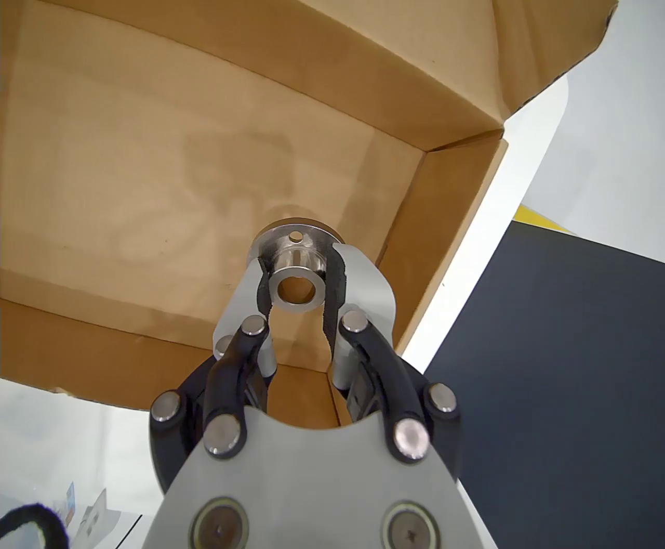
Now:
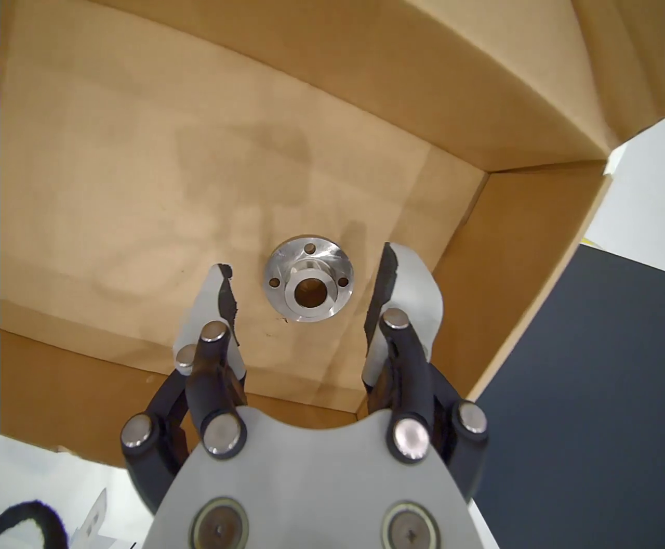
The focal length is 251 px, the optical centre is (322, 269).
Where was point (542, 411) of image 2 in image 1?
[522, 394]
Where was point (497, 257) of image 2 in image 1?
[430, 220]
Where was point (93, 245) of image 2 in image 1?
[90, 219]
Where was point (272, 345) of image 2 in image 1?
hidden
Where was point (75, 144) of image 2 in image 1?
[75, 132]
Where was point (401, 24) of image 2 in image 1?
[324, 32]
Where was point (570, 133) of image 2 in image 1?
[469, 110]
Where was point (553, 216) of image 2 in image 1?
[466, 181]
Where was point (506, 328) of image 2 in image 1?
[433, 273]
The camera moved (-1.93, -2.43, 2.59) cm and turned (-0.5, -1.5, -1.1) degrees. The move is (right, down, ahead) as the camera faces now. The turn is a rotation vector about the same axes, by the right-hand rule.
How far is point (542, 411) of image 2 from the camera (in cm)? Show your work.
Same point in image 1: (522, 394)
Lens distortion: too large to triangulate
Depth by eye ≈ 58.7 cm
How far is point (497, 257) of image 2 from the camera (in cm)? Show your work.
Same point in image 1: (430, 220)
Lens distortion: too large to triangulate
Depth by eye ≈ 12.5 cm
